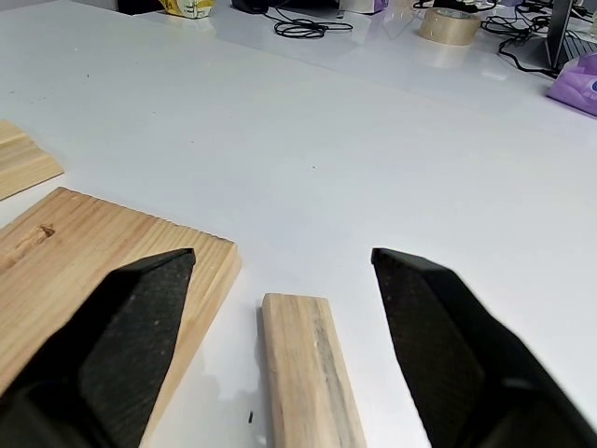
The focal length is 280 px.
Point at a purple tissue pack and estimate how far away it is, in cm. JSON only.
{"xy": [573, 89], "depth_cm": 38.9}
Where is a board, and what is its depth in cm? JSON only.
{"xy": [313, 408], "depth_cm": 12.0}
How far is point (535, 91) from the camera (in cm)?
42.9
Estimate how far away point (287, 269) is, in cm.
18.5
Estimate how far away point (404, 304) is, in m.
0.08
